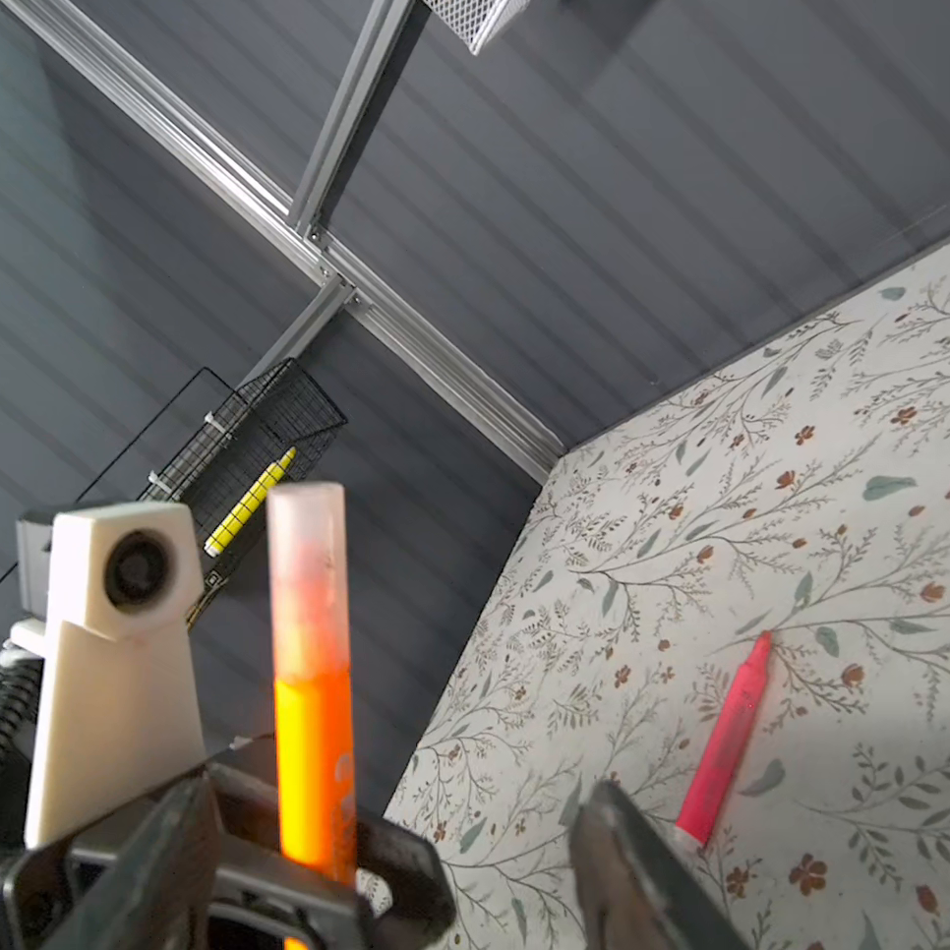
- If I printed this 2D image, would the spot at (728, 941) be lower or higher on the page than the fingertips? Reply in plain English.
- In the 2D image, the spot at (728, 941) appears lower than the fingertips.
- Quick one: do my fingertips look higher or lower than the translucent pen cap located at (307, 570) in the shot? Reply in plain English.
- In the shot, the fingertips appear lower than the translucent pen cap located at (307, 570).
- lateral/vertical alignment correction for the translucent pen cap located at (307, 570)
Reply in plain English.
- Correction is 0.6 in left and 0.4 in up.
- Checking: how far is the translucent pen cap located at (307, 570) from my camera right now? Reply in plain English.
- It's about 5.0 in away.
